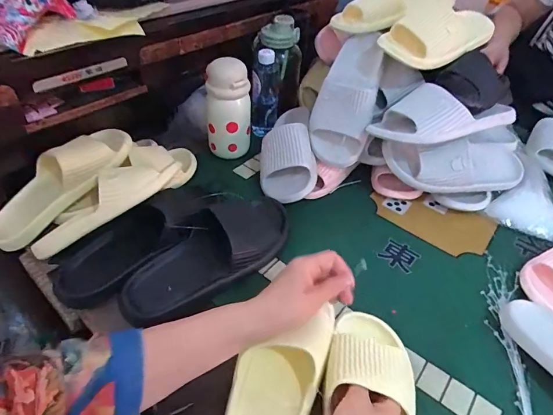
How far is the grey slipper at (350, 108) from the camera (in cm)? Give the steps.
Opposite edges: (365, 33), (328, 164)
Physical span parallel to the image plane ≈ 24.8 cm
Span in pixels = √((365 - 328)² + (164 - 33)²) = 136 px
Focal length ≈ 370 px
Depth = focal length · physical span / span in pixels = 370 · 24.8 / 136 = 67.5 cm
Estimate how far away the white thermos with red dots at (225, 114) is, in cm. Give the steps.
Opposite edges: (227, 56), (230, 159)
Physical span parallel to the image plane ≈ 19.4 cm
Span in pixels = √((230 - 227)² + (159 - 56)²) = 103 px
Depth = focal length · physical span / span in pixels = 370 · 19.4 / 103 = 69.7 cm
